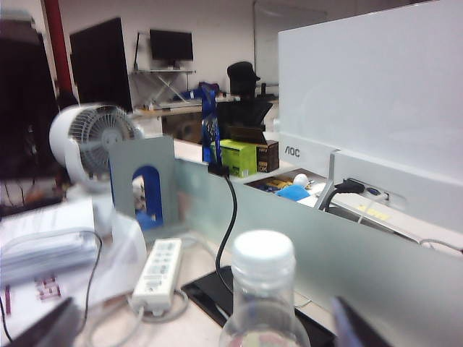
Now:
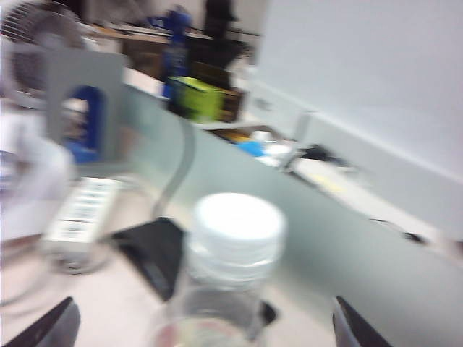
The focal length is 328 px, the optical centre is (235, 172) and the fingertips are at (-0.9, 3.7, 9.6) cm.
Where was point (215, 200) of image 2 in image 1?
[246, 236]
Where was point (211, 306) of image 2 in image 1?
[263, 321]
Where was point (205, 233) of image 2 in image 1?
[238, 256]
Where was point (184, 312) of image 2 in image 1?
[243, 328]
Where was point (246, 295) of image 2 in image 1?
[281, 302]
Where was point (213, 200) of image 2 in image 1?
[245, 236]
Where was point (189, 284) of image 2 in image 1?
[242, 302]
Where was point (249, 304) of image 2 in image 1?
[286, 310]
